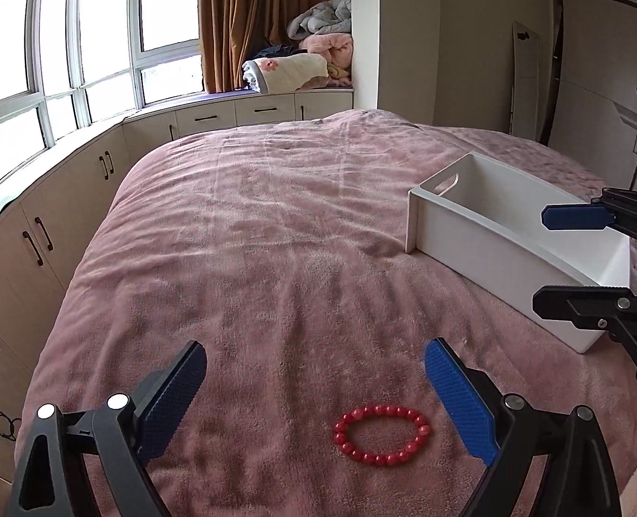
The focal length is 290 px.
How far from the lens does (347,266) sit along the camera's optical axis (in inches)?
13.72

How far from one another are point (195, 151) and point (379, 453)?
71.5cm

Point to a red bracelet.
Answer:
[381, 434]

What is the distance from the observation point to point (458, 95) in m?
1.513

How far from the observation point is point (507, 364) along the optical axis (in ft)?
0.780

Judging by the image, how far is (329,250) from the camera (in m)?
0.375

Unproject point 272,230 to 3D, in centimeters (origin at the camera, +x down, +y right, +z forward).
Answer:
(-3.9, -6.3, 39.7)

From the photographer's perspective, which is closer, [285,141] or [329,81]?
[285,141]

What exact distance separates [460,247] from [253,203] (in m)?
0.320

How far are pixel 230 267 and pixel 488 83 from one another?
2.145 m

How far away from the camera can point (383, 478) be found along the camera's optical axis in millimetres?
169

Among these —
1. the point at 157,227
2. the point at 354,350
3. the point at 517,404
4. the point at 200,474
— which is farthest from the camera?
the point at 157,227

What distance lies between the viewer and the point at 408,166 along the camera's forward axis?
1.792ft

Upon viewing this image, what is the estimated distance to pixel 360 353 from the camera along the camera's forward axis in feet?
0.848

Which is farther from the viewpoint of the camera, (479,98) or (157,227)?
(479,98)

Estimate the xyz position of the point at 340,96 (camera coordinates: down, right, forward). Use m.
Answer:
(-1.012, 0.140, 1.593)

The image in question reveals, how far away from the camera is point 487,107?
1608mm

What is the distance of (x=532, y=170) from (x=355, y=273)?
814 millimetres
